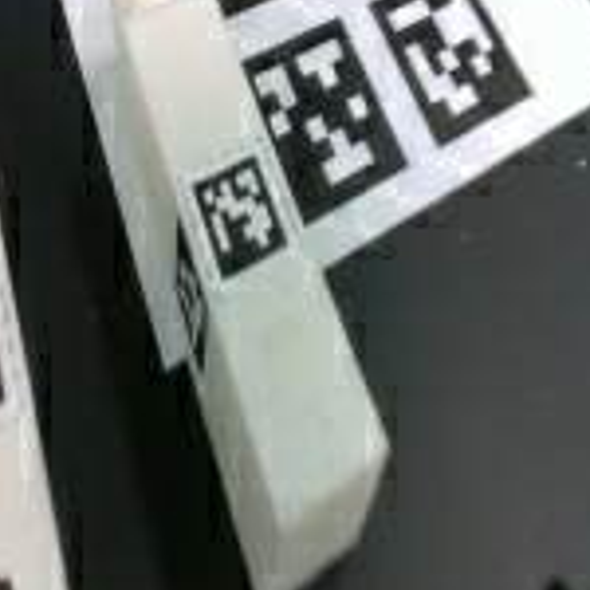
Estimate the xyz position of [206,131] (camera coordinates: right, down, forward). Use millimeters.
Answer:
(-25, -26, 174)

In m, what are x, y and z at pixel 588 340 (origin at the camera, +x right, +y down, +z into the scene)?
(0.096, 0.008, 0.213)

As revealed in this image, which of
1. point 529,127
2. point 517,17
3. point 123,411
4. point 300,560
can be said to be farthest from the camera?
point 517,17

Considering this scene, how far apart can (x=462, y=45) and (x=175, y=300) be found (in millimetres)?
135

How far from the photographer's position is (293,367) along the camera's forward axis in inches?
5.98

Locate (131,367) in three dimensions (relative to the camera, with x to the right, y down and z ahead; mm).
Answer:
(-48, 12, 178)

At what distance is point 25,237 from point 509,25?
195mm

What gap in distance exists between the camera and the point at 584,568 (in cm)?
18.3

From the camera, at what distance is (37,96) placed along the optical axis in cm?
20.7

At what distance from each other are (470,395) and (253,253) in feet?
0.252

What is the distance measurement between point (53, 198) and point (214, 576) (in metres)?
0.088

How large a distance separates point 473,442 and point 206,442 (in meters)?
0.080

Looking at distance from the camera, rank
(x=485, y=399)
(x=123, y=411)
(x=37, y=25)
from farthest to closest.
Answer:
(x=37, y=25) > (x=485, y=399) > (x=123, y=411)

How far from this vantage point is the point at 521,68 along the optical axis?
257mm

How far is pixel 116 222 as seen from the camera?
195 mm

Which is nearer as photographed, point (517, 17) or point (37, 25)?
point (37, 25)

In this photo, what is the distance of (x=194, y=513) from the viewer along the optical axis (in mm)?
166

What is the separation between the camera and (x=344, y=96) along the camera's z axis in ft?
0.765

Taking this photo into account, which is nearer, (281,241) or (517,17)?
(281,241)

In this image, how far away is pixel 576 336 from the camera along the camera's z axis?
21.3 cm

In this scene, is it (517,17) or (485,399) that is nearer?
(485,399)

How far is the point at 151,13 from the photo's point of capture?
18.5 cm

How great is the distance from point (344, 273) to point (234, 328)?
0.061m
